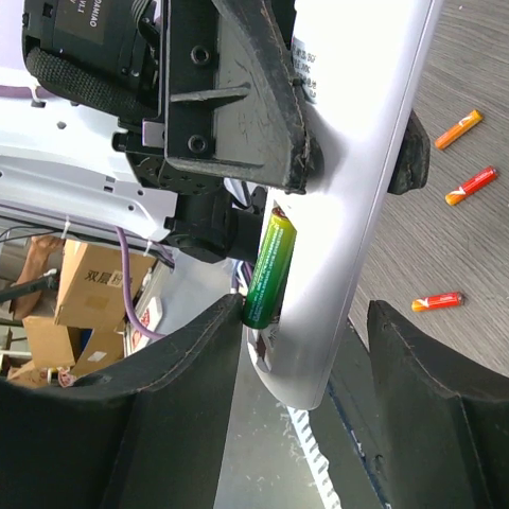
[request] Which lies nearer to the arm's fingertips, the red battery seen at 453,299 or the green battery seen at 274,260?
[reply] green battery
